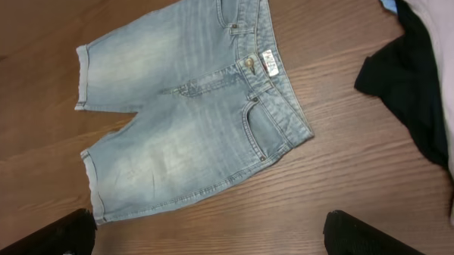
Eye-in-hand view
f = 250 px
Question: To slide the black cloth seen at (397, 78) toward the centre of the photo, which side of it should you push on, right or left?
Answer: Right

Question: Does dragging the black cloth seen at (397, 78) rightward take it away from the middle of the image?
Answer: Yes

